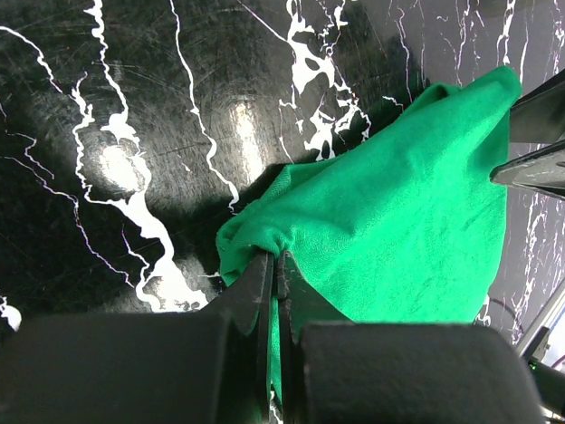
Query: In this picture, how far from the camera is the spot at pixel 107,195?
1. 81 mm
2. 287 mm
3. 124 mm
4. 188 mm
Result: 3
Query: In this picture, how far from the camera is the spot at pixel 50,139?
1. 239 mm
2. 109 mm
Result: 2
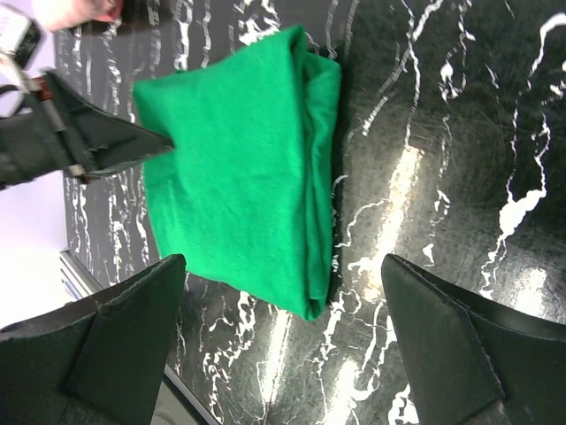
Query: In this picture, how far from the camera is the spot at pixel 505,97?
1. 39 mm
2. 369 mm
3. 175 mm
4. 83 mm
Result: 3
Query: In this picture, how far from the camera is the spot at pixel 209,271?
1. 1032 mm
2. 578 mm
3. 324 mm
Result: 3
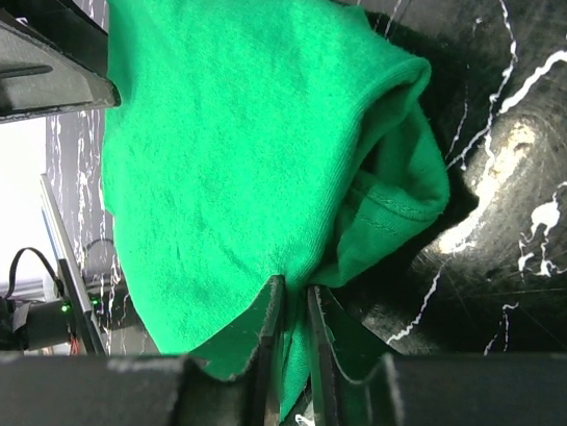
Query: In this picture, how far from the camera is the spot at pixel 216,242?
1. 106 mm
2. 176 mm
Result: 2
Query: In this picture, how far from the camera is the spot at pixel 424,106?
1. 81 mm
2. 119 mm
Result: 2
